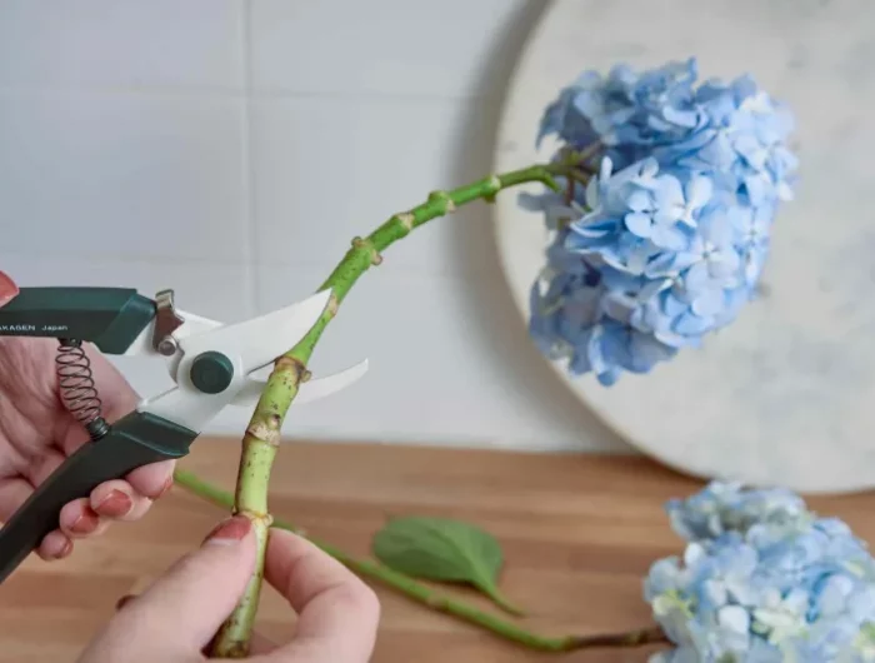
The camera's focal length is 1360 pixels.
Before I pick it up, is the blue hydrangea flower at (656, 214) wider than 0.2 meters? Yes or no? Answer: no
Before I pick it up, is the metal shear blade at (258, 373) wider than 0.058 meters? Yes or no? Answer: no
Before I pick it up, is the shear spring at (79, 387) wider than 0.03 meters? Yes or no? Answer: no
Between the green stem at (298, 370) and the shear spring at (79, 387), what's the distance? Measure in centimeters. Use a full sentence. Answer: The straight-line distance between the green stem at (298, 370) and the shear spring at (79, 387) is 8.8 centimeters.
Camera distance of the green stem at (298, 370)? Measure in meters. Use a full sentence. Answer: In this image, the depth of the green stem at (298, 370) is roughly 0.463 meters.
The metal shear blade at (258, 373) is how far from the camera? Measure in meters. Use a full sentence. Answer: The camera is separated from the metal shear blade at (258, 373) by 0.515 meters.
